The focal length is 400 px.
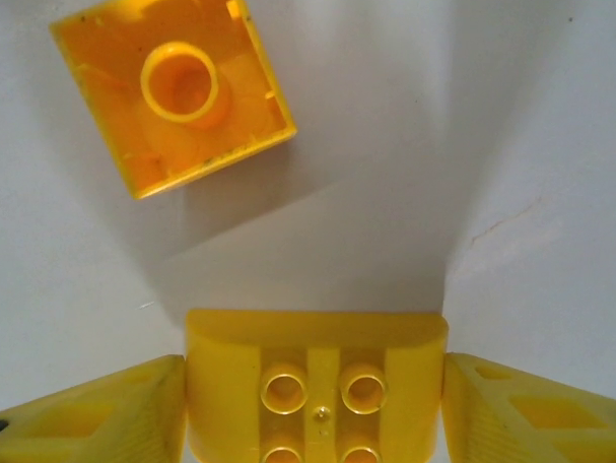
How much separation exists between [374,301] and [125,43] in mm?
76

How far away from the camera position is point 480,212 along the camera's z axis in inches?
3.81

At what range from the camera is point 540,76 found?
0.301ft

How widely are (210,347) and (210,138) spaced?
46 mm

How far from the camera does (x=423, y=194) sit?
0.095 m

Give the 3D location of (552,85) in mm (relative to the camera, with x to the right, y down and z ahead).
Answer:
(57, -34, 92)

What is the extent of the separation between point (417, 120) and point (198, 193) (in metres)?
0.054

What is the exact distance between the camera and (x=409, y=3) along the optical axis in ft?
0.287

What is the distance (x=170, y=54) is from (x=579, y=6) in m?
0.091

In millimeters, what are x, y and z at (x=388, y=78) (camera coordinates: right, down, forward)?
(18, -35, 90)

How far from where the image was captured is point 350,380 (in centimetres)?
8.6

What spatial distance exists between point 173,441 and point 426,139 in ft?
0.284

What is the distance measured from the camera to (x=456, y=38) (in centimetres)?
8.9

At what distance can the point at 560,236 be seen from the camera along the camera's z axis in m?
0.099

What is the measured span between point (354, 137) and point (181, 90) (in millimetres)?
39

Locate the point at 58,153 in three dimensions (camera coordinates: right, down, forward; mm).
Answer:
(-56, -18, 89)

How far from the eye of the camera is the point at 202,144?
0.084 metres

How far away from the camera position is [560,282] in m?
0.101
